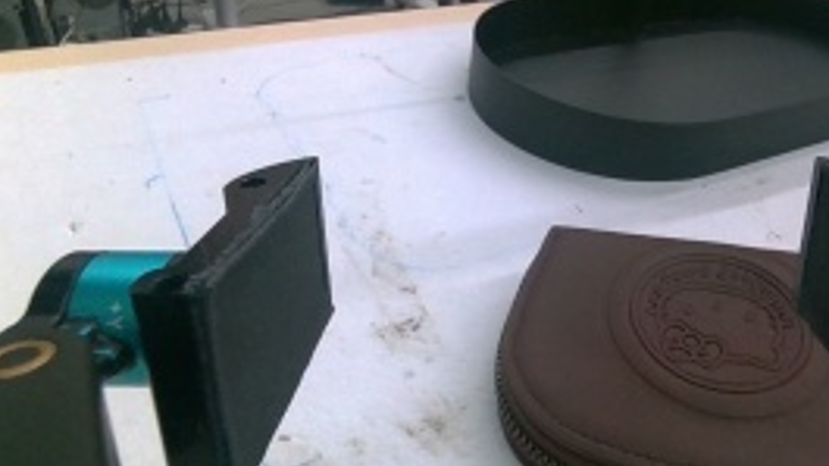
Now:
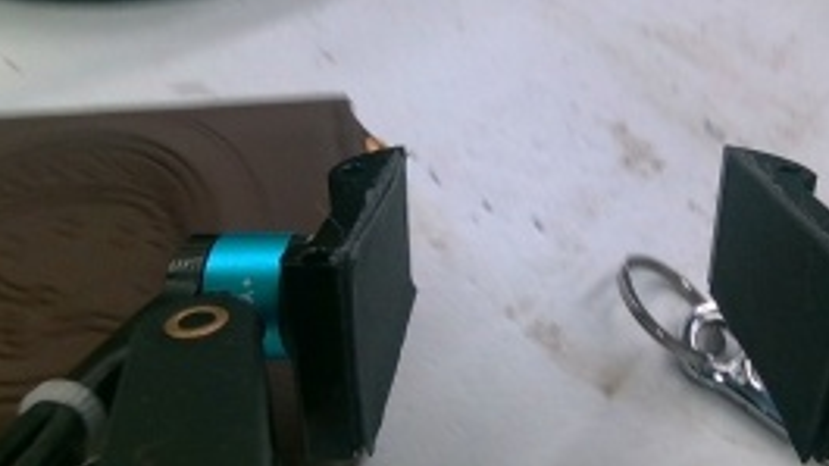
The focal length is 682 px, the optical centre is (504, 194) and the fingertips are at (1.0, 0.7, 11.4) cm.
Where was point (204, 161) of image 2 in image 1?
[788, 283]
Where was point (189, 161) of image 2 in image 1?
[780, 279]
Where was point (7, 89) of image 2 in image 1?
[581, 222]
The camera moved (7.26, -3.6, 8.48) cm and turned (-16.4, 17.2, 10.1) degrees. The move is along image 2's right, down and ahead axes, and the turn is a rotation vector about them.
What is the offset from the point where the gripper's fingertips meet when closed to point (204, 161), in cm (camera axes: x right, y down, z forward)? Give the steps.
In image 1: (788, 283)
Lens distortion: small
Without the rotation = (788, 283) rotated by (16.4, -17.2, -10.1) degrees = (564, 56)
Disparity in x = 564 - 204 = 360 px
Pixels from centre = 564 - 504 = 60 px
Depth = (focal length × move right - pixels from centre × move ahead) / disparity = (682 × 7.26 - 60 × 8.48) / 360 = (4951.32 - 508.8) / 360 = 4442.52 / 360 = 12.3 cm
Right of the camera = (x - centre x) × depth / focal length = (204 - 504) × 12.3 / 682 = -5.4 cm
Down from the camera = (y - centre y) × depth / focal length = (161 - 194) × 12.3 / 682 = -0.6 cm
From the fingertips = (right, down, depth) - fingertips = (-5.4, -0.6, 12.3) - (1.0, 0.7, 11.4) = (-6.4, -1.3, 0.9) cm
Between the fingers? no
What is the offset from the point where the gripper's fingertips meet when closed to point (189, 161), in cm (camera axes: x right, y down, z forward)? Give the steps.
In image 1: (780, 279)
Lens distortion: small
Without the rotation = (780, 279) rotated by (16.4, -17.2, -10.1) degrees = (556, 53)
Disparity in x = 556 - 189 = 367 px
Pixels from centre = 556 - 504 = 52 px
Depth = (focal length × move right - pixels from centre × move ahead) / disparity = (682 × 7.26 - 52 × 8.48) / 367 = (4951.32 - 440.96) / 367 = 4510.36 / 367 = 12.3 cm
Right of the camera = (x - centre x) × depth / focal length = (189 - 504) × 12.3 / 682 = -5.7 cm
Down from the camera = (y - centre y) × depth / focal length = (161 - 194) × 12.3 / 682 = -0.6 cm
From the fingertips = (right, down, depth) - fingertips = (-5.7, -0.6, 12.3) - (1.0, 0.7, 11.4) = (-6.7, -1.3, 0.9) cm
Between the fingers? no
